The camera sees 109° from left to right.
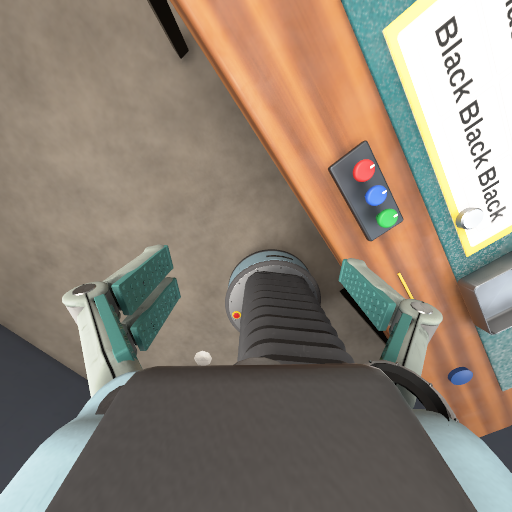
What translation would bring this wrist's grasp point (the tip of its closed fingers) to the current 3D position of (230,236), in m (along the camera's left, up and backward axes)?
(0.150, 0.125, -0.922)

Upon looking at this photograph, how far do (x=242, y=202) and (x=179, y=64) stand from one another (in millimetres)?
637

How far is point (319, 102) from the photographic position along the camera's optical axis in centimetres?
24.1

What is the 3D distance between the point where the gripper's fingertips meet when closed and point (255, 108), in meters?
0.235

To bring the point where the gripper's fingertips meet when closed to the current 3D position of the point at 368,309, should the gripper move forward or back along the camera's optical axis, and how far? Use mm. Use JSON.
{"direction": "back", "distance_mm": 32}

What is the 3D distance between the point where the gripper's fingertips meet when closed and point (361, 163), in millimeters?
219

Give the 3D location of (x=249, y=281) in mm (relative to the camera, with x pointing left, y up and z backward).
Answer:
(30, -119, -840)

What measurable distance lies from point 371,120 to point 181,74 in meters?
0.966

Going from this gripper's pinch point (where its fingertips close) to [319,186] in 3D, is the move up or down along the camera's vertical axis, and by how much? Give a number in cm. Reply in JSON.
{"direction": "up", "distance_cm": 11.7}

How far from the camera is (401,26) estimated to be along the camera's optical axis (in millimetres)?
212

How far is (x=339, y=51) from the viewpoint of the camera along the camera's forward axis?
0.224 m

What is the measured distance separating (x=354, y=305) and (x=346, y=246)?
87.6cm

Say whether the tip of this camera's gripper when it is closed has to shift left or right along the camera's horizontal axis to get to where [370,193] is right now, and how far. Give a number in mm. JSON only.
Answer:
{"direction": "right", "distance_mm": 158}

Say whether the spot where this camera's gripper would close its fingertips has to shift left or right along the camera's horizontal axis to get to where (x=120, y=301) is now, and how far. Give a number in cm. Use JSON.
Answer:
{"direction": "left", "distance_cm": 6.4}

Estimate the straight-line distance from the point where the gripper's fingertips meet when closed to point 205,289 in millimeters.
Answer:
1106

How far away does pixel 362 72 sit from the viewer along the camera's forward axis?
231 millimetres

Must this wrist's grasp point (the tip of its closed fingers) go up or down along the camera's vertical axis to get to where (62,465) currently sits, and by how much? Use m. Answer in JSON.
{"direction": "down", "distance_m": 0.022}

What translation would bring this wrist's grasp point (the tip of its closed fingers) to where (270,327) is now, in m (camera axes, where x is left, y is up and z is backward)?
(-0.040, -0.192, -0.380)

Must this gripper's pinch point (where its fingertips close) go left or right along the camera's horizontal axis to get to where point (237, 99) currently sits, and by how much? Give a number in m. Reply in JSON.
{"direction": "left", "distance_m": 0.027}

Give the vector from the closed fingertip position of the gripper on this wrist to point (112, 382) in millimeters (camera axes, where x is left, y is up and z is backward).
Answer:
(35, -19, 90)
